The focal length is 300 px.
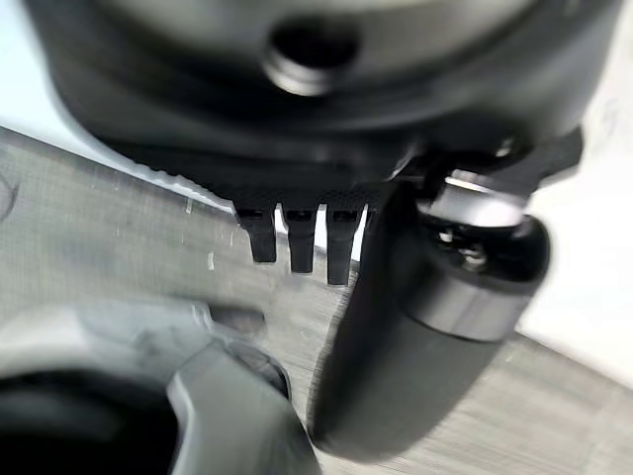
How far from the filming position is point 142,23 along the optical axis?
38mm

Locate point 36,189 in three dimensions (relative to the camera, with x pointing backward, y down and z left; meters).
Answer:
(-0.460, -0.091, 0.456)

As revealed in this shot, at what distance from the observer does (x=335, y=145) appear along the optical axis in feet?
0.155

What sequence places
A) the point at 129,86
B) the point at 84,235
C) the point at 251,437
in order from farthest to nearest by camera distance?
the point at 84,235 → the point at 251,437 → the point at 129,86

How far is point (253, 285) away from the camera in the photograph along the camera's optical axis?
1.682ft

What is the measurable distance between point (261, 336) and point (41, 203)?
1.321 feet

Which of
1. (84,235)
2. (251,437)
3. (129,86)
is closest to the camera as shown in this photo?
(129,86)

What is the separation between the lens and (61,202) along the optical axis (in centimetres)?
46.9

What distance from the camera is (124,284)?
489 millimetres

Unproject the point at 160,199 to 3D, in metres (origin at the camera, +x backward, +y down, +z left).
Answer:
(-0.493, -0.081, 0.279)

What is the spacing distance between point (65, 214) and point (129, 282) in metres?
0.142

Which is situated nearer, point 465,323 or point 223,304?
point 465,323

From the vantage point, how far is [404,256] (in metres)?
0.049

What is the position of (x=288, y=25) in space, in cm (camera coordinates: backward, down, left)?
(-4.1, -3.0, 0.6)

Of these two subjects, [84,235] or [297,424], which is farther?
[84,235]

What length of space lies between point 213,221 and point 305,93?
50.0cm

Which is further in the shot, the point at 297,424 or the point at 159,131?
the point at 297,424

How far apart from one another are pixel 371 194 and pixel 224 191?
0.107 feet

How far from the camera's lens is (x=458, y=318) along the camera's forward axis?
0.048m

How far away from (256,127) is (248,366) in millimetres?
91

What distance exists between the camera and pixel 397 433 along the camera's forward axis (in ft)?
0.226

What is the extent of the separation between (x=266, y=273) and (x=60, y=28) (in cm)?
49.1

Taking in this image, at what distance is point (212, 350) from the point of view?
0.335 ft
